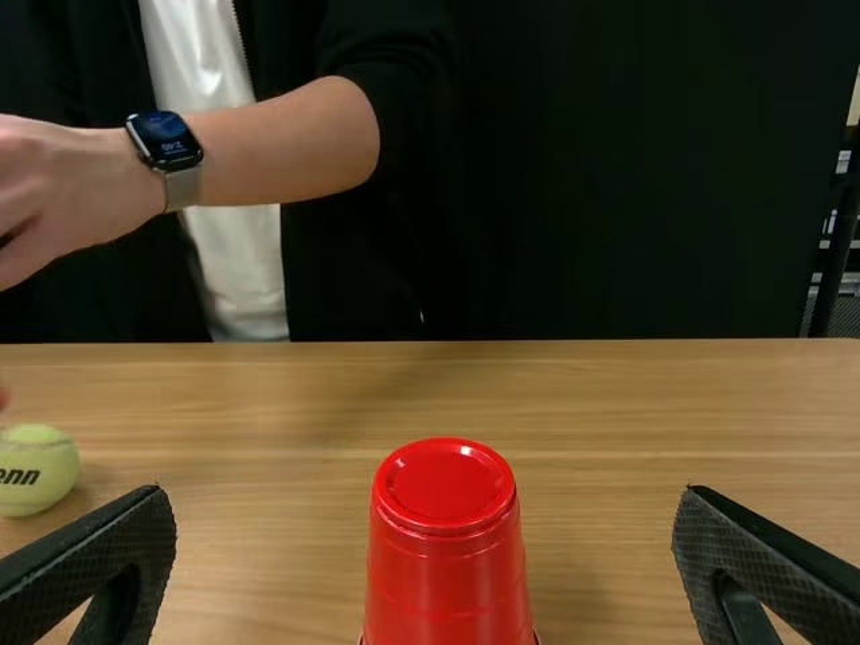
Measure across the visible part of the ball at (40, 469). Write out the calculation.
Physical size ~ 6.2 cm
Edge pixels: (40, 425), (40, 511)
Size in the image = 511 - 425 = 86 px
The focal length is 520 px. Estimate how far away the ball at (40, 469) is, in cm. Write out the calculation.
Depth = focal length * physical size / size in the image = 520 * 6.2 / 86 = 37.5 cm
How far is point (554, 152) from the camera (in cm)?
71.6
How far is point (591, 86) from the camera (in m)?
0.690
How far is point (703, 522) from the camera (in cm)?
8.4
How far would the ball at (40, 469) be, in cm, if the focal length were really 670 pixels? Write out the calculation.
Depth = focal length * physical size / size in the image = 670 * 6.2 / 86 = 48.3 cm
